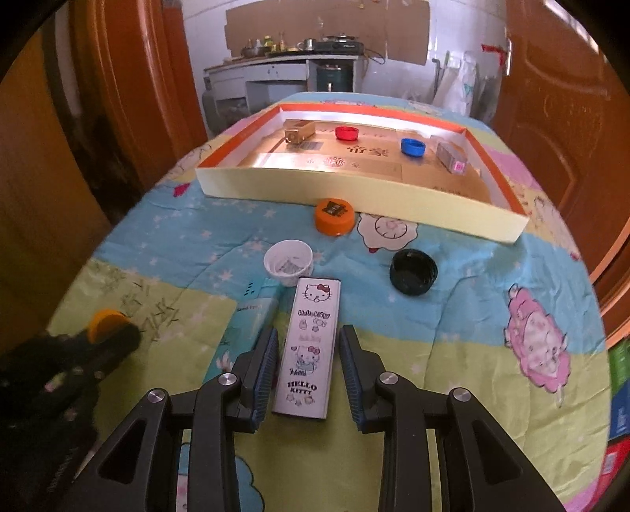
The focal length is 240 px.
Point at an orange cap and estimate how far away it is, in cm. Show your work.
Pixel: (334, 216)
Endpoints: (314, 217), (355, 217)
Apparent size = 355 - 314 = 41 px
Actual size ~ 3.0 cm
Distance = focal length * actual size / apparent size = 240 * 3.0 / 41 = 17.6 cm
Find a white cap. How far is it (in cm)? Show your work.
Pixel: (288, 262)
Endpoints: (270, 275), (309, 246)
Apparent size = sqrt((309 - 270)**2 + (275 - 246)**2) = 49 px
Actual size ~ 3.1 cm
Distance = focal length * actual size / apparent size = 240 * 3.1 / 49 = 15.2 cm
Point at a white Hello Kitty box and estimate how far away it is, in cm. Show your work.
Pixel: (310, 345)
Endpoints: (284, 343), (333, 350)
Apparent size = sqrt((333 - 284)**2 + (350 - 343)**2) = 49 px
Actual size ~ 2.4 cm
Distance = focal length * actual size / apparent size = 240 * 2.4 / 49 = 11.8 cm
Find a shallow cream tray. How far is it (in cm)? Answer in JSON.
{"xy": [354, 184], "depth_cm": 17.1}
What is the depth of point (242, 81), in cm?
140.4
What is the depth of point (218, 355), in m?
0.114
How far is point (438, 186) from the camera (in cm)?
21.0
